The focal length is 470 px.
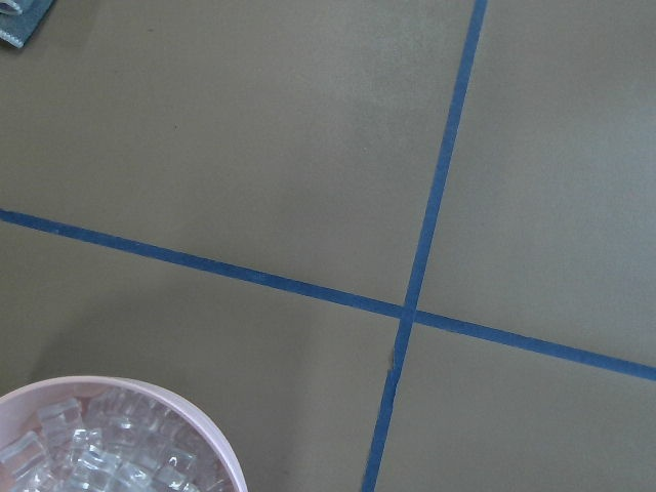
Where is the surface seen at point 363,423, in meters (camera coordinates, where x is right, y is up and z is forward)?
(0.026, -0.139, 0.367)

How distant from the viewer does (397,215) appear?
382mm

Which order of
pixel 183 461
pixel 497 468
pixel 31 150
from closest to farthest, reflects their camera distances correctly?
pixel 183 461 < pixel 497 468 < pixel 31 150

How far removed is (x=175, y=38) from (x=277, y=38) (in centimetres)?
8.6

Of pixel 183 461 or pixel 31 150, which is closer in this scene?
pixel 183 461

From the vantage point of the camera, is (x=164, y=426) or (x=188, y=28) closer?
(x=164, y=426)

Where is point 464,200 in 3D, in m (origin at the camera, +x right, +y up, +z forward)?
(0.109, 0.036, 0.382)

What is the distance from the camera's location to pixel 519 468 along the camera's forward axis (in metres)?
0.363

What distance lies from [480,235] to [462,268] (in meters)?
0.030

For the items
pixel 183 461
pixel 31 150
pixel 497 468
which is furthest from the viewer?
pixel 31 150

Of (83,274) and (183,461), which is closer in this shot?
(183,461)

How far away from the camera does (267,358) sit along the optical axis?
373 millimetres

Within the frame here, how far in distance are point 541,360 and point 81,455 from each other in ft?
1.111

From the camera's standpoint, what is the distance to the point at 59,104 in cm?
39.6

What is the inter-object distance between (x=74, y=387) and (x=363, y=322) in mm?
207

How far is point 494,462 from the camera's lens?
0.363 m

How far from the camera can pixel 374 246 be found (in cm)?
38.0

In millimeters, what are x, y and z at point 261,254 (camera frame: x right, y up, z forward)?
(-54, -8, 381)

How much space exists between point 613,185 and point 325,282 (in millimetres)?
245

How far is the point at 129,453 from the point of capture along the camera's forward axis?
12.43 inches

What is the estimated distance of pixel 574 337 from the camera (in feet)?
1.218

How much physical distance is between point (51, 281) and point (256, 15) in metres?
0.276

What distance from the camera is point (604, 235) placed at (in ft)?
1.240
